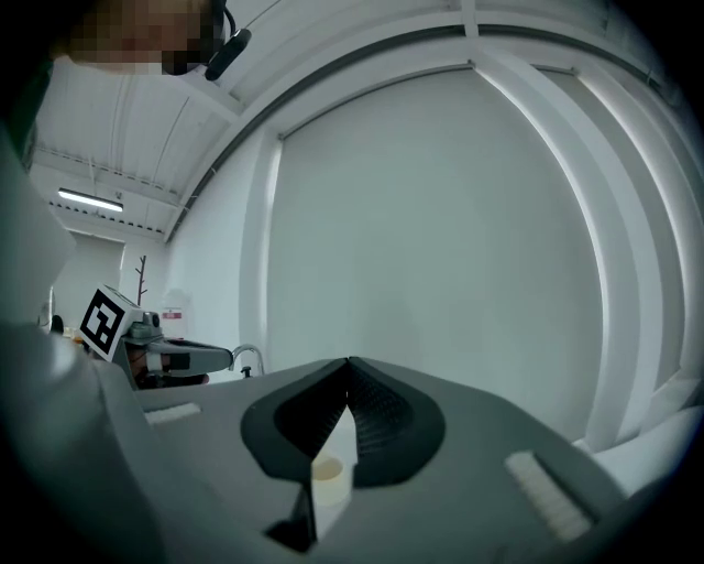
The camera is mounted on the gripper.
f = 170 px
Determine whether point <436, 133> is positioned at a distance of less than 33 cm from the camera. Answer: no
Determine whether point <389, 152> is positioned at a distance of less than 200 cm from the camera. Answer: yes
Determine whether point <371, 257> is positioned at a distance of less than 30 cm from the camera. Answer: no
